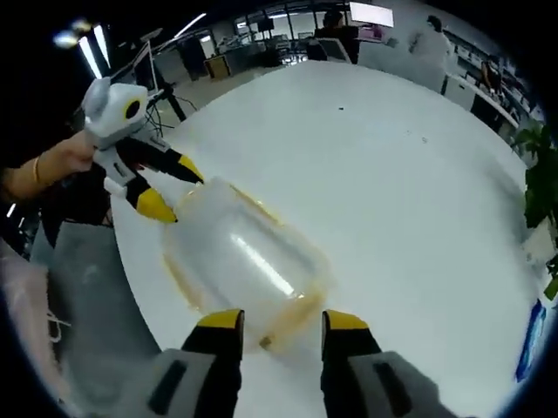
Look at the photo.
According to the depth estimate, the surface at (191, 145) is 40 cm from the camera.
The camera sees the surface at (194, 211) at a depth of 28 cm.
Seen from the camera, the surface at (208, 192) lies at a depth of 30 cm.
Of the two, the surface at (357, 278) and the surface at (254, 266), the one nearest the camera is the surface at (357, 278).
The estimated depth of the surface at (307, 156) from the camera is 30 cm.
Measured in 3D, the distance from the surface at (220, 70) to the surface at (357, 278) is 489 cm.
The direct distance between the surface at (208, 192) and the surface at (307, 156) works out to 18 cm.
